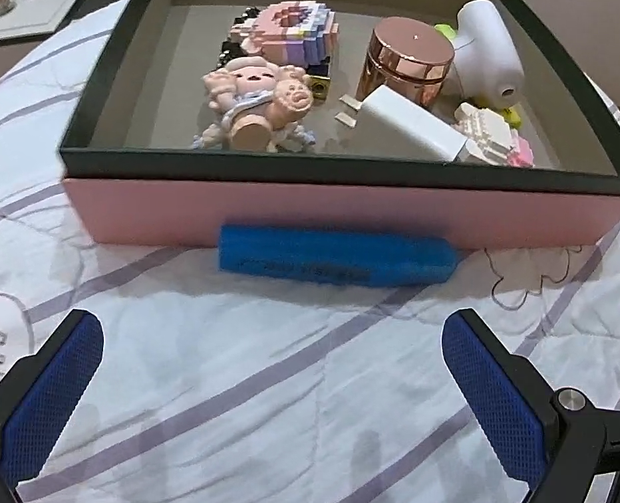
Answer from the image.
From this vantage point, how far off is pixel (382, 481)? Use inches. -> 5.4
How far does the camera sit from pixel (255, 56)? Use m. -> 0.187
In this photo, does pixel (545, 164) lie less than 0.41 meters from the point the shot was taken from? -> yes
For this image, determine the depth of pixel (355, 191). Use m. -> 0.149
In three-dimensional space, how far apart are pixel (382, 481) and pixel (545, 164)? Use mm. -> 212
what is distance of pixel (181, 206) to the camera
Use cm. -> 14.9
